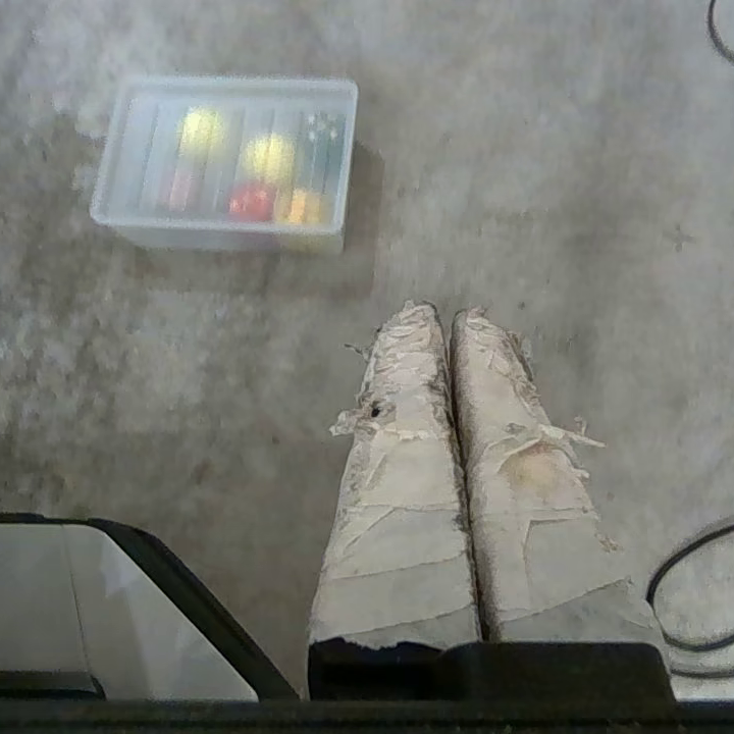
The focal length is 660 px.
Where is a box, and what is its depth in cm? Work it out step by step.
Pixel: (225, 159)
Edges: (102, 160), (349, 166)
Size in the image = sqrt((349 - 102)^2 + (166 - 160)^2) = 247 px
Physical size ≈ 27.1 cm
Depth = focal length * physical size / size in the image = 660 * 27.1 / 247 = 72.4 cm
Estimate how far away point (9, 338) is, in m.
0.735
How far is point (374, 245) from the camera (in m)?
0.739
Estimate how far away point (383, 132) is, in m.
0.779
